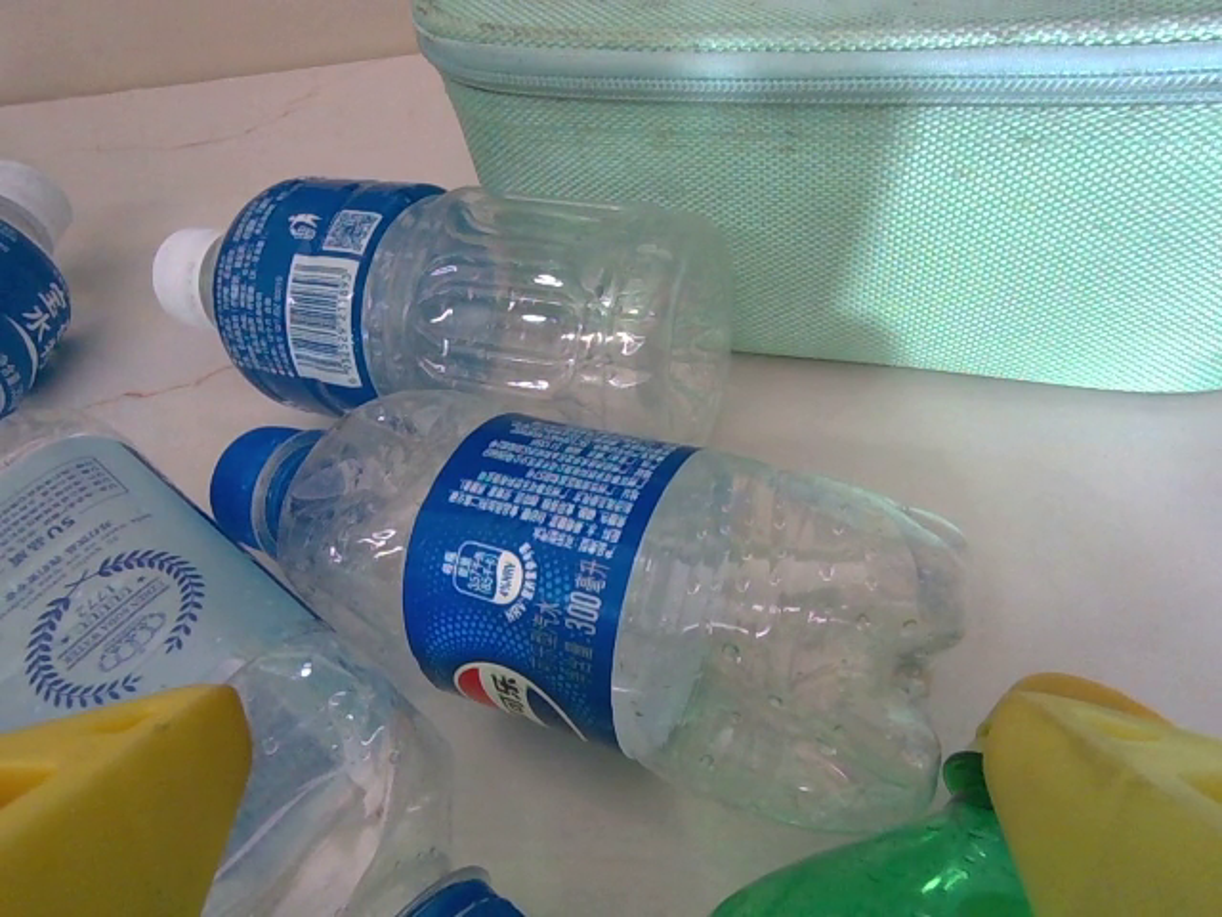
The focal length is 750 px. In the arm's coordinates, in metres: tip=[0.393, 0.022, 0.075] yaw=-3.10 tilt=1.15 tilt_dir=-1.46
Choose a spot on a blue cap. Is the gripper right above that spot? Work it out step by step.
Blue cap: at (252, 476)
Going straight down, the gripper lands at: (661, 838)
Gap right in the image ≈ -0.081 m
Gap up in the image ≈ 0.062 m
Image right, in the arm's axes = (cos(yaw), sin(yaw)) = (cos(-3.10), sin(-3.10)) = (-0.999, -0.042)
Image up, in the arm's axes = (-sin(yaw), cos(yaw)) = (0.042, -0.999)
Move = gap right × image right + gap up × image up = -0.081 × (-0.999, -0.042) + 0.062 × (0.042, -0.999) = (0.084, -0.059) m
New position = tip + move = (0.393, 0.022) + (0.084, -0.059) = (0.477, -0.037) m
Length of the move = √(0.084² + (-0.059)²) = 0.103 m
Lined up (within 0.02 m)? 0.103 ≥ 0.02, so no
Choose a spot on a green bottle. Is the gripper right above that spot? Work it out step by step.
Green bottle: at (936, 868)
Going straight down, the gripper lands at: (661, 838)
Gap right in the image ≈ 0.041 m
Gap up in the image ≈ -0.013 m
Image right, in the arm's axes = (cos(yaw), sin(yaw)) = (cos(-3.10), sin(-3.10)) = (-0.999, -0.042)
Image up, in the arm's axes = (-sin(yaw), cos(yaw)) = (0.042, -0.999)
Move = gap right × image right + gap up × image up = 0.041 × (-0.999, -0.042) + (-0.013) × (0.042, -0.999) = (-0.042, 0.011) m
New position = tip + move = (0.393, 0.022) + (-0.042, 0.011) = (0.351, 0.033) m
Length of the move = √((-0.042)² + 0.011²) = 0.043 m
Lined up (within 0.02 m)? 0.043 ≥ 0.02, so no
